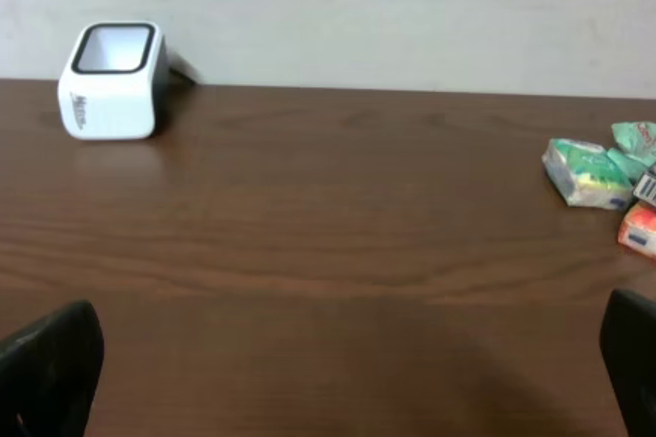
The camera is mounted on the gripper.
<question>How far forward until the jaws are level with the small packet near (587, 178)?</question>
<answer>0.294m</answer>
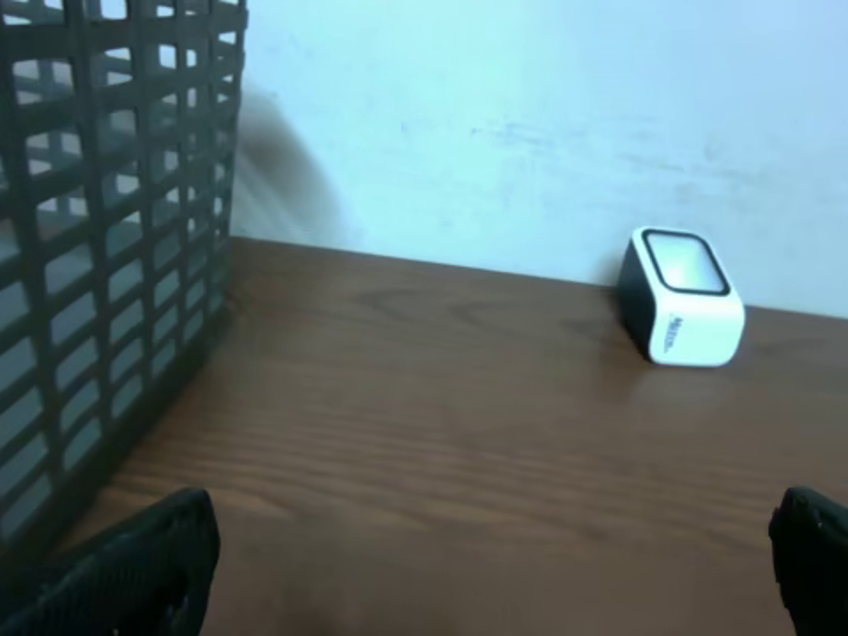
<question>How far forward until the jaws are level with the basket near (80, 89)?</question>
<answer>0.144m</answer>
